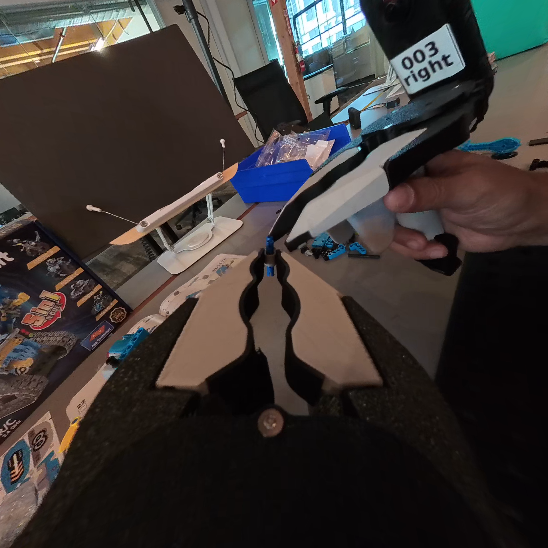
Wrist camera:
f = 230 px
### please estimate depth for the point at (x=338, y=194)
Measure in centimetres. Reply in plain English.
The depth is 12.8 centimeters.

### Please compute the straight-line distance between the point at (x=312, y=153) and the point at (x=271, y=76). Measure in centimetres. Reply in plain English.
Best guess: 145.7 centimeters.

### At what distance from the camera does the point at (x=271, y=76) appear in centimetres? Reply in plain English.
It's roughly 156.2 centimeters from the lens.

### How distant is the point at (x=451, y=93) from the point at (x=309, y=13) in centimetres? Reply in plain English.
Roughly 695.9 centimeters.

### Looking at this photo, would you say the point at (x=424, y=201) is nearer to the camera than the point at (x=339, y=245)?
yes

### Is the camera closer to the point at (x=309, y=13) than to the point at (x=312, y=153)?
no

### Estimate depth: the point at (x=451, y=93). Measure in centimetres. Reply in plain English.
About 14.2 centimeters from the camera.

### Measure how far the point at (x=339, y=245) and the point at (x=424, y=201) are from each other. Measure in centimetres. Reply in plain English.
Looks like 24.3 centimeters.

